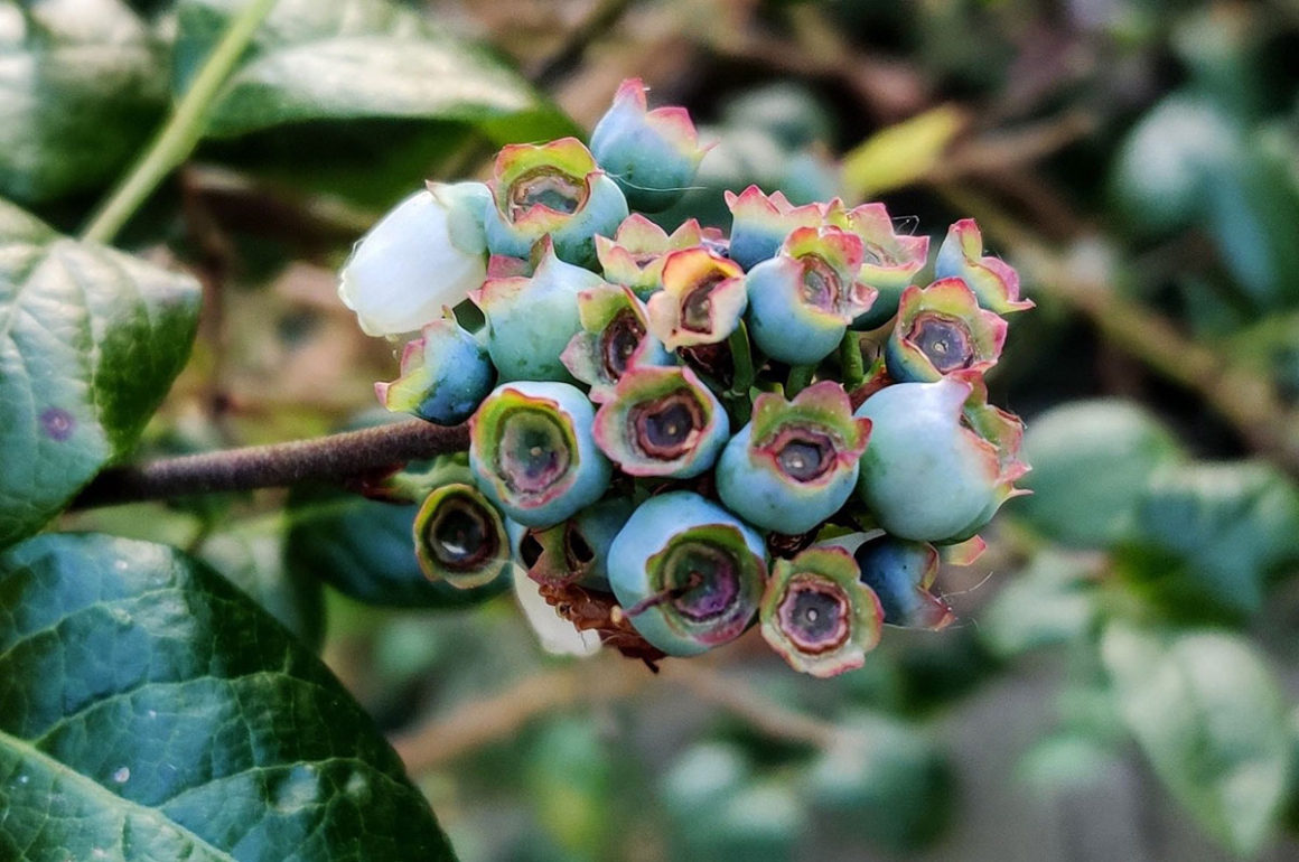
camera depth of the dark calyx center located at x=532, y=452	9.7 centimetres
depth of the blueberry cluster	9.6 centimetres
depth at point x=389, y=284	11.2 centimetres
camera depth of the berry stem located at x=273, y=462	11.3 centimetres
